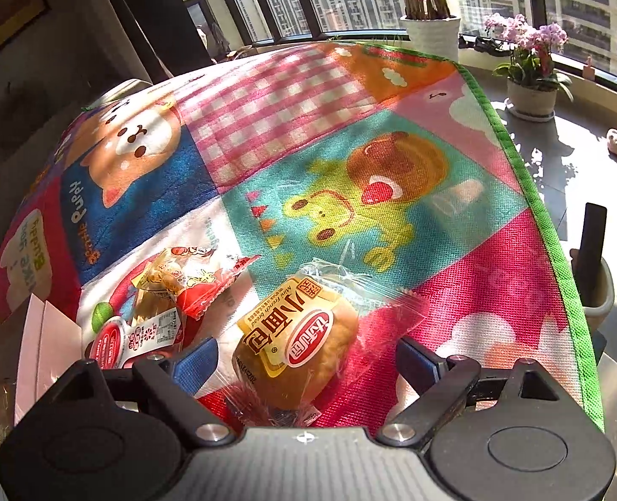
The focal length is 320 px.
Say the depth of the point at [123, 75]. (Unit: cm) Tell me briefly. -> Roughly 85.9 centimetres from the viewpoint.
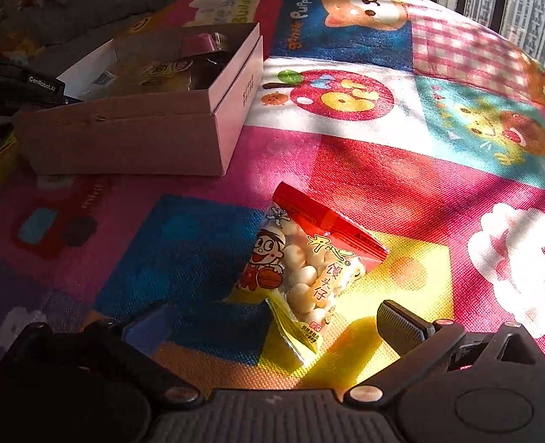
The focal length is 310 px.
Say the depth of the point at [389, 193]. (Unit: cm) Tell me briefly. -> Roughly 20.9 centimetres from the viewpoint.
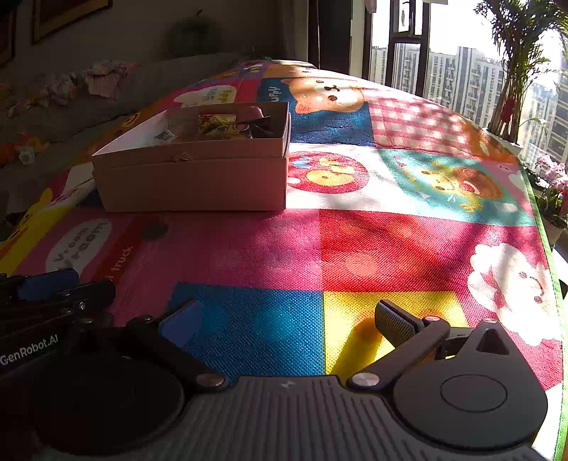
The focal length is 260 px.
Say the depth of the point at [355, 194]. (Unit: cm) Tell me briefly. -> Roughly 26.6 centimetres from the viewpoint.
